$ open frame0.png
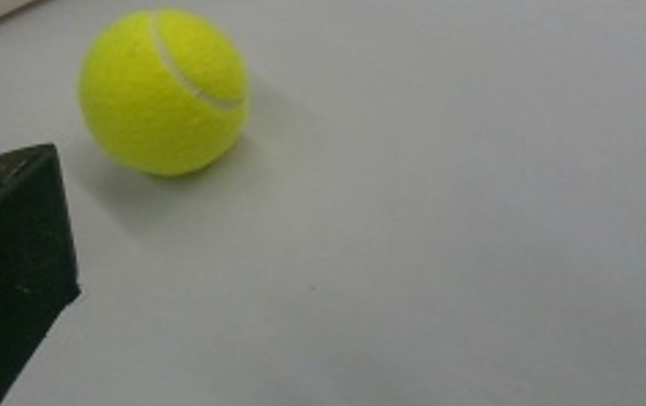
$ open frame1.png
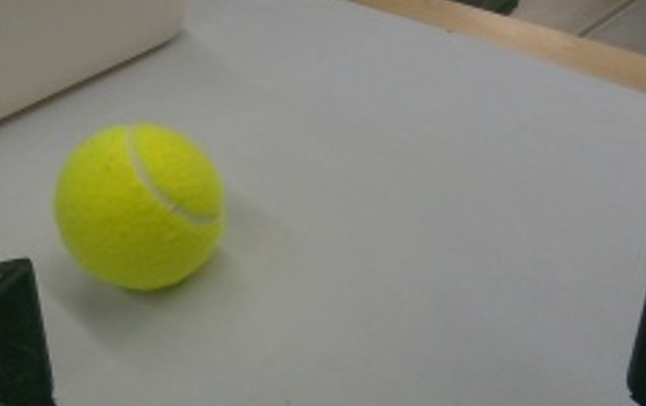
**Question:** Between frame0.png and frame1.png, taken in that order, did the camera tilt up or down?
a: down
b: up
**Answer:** b

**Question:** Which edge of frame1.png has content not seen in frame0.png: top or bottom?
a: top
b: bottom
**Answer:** a

